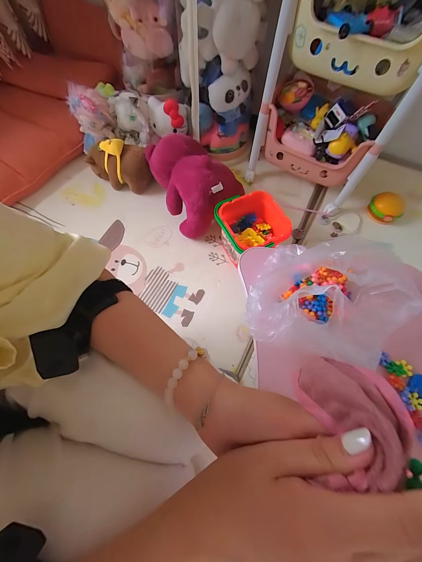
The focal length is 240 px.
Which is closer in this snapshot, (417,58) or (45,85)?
(417,58)

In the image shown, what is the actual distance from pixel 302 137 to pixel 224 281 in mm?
523

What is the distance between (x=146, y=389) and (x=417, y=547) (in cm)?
18.9

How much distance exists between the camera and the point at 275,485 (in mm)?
126

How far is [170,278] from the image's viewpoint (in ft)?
2.50

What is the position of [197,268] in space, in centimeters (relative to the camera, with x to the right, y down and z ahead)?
(-4.5, -4.2, 78.2)

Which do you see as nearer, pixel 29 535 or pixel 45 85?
pixel 29 535

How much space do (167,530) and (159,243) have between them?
74.8 cm

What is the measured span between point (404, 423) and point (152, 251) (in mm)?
767

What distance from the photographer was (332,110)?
2.283ft

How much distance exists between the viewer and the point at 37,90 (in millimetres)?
1015

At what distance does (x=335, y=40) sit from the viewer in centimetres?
51.9

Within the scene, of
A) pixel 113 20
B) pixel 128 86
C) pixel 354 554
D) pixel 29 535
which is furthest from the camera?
pixel 128 86

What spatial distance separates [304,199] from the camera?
0.88 m

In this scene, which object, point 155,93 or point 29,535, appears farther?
point 155,93

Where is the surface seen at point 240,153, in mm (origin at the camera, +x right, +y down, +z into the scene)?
(121, -514, 956)

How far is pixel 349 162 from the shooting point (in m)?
0.71

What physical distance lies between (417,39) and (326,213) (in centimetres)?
45.5

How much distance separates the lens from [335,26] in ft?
1.68

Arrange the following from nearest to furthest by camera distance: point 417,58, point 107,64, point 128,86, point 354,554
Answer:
point 354,554 < point 417,58 < point 128,86 < point 107,64

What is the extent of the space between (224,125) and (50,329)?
87.7 cm

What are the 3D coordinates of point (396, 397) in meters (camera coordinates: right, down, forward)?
(0.105, 0.066, 0.134)

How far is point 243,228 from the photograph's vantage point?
0.75 m
